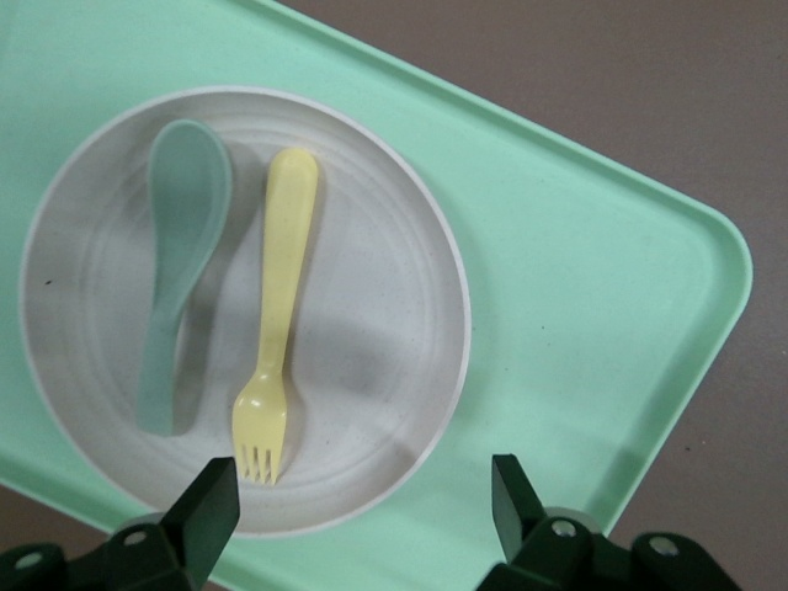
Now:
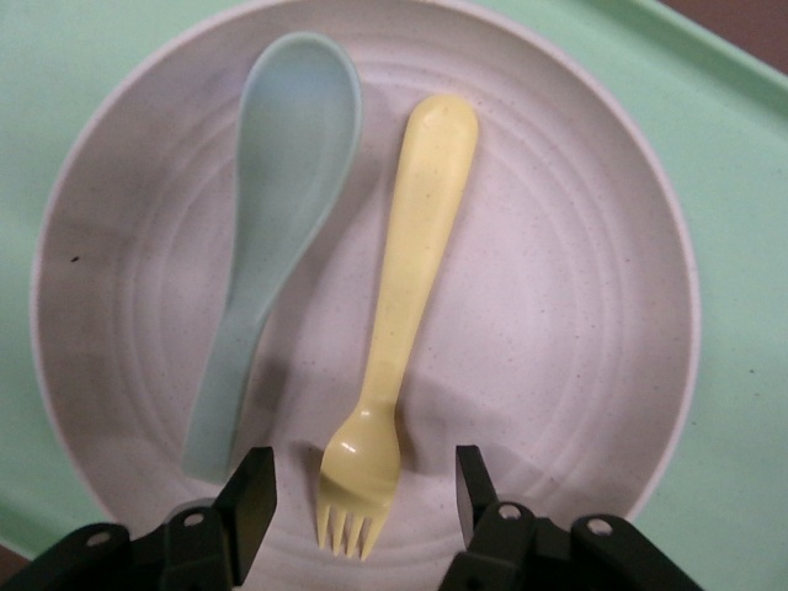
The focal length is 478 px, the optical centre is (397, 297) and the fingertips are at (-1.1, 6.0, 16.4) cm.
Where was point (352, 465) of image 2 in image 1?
[256, 415]
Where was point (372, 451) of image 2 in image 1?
[269, 403]
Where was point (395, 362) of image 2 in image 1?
[278, 339]
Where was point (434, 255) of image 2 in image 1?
[295, 261]
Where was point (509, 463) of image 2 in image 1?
[372, 406]
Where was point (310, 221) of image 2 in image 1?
[207, 244]
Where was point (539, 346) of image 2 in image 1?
[383, 320]
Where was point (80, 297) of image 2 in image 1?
[55, 309]
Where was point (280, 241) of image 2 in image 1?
[188, 258]
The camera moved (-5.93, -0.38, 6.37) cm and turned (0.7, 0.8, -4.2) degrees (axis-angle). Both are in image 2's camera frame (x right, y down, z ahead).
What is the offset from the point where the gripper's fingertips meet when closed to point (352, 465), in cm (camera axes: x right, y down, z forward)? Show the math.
Match in image 1: (256, 415)
Lens distortion: small
Corrected for the turn = (256, 415) rotated by (-0.7, -0.8, 4.2) degrees = (240, 411)
Parallax in x = 240 - 352 = -112 px
Pixels from centre = 240 - 397 = -157 px
Depth = (focal length × move right - pixels from centre × move ahead) / parallax = (478 × (-5.93) - (-157) × 6.37) / (-112) = (-2834.54 - (-1000.09)) / (-112) = -1834.45 / (-112) = 16.4 cm
Right of the camera = (x - centre x) × depth / focal length = (352 - 397) × 16.4 / 478 = -1.5 cm
Down from the camera = (y - centre y) × depth / focal length = (465 - 297) × 16.4 / 478 = 5.8 cm
Offset = (right, down, depth) - fingertips = (-1.5, 5.8, 16.4) - (-1.1, 6.0, 16.4) = (-0.4, -0.2, 0.0) cm
Would closing now pinch that exact spot? yes
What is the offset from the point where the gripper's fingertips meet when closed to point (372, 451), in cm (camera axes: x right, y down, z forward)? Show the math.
Match in image 1: (269, 403)
Lens distortion: small
Corrected for the turn = (269, 403) rotated by (-0.7, -0.8, 4.2) degrees = (254, 400)
Parallax in x = 254 - 372 = -118 px
Pixels from centre = 254 - 397 = -143 px
Depth = (focal length × move right - pixels from centre × move ahead) / parallax = (478 × (-5.93) - (-143) × 6.37) / (-118) = (-2834.54 - (-910.91)) / (-118) = -1923.63 / (-118) = 16.3 cm
Right of the camera = (x - centre x) × depth / focal length = (372 - 397) × 16.3 / 478 = -0.9 cm
Down from the camera = (y - centre y) × depth / focal length = (451 - 297) × 16.3 / 478 = 5.3 cm
Offset = (right, down, depth) - fingertips = (-0.9, 5.3, 16.3) - (-1.1, 6.0, 16.4) = (0.2, -0.7, -0.1) cm
Would closing now pinch that exact spot? yes
